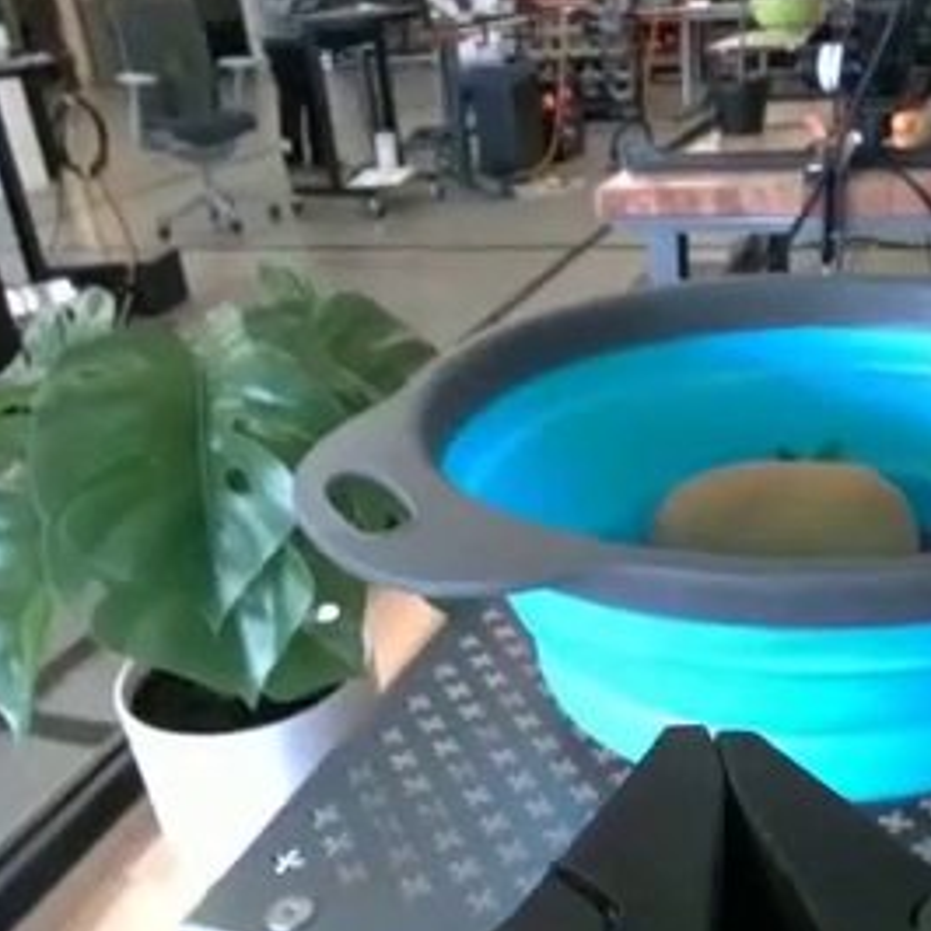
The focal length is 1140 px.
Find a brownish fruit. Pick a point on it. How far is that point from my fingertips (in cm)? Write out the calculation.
Where the fingertips would meet: pixel (711, 803), depth ≈ 11.0 cm
Brownish fruit: pixel (775, 505), depth ≈ 28.0 cm
Forward = object depth − fingertip depth = 28.0 − 11.0 = 17.0 cm
Right of the fingertips ≈ 3.1 cm
Down from the fingertips ≈ -4.4 cm
Total distance = √(forward² + right² + down²) = √(17.0² + 3.1² + (-4.4)²) = 17.8 cm
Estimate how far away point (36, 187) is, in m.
4.642
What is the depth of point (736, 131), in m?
2.206
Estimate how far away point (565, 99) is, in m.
4.979
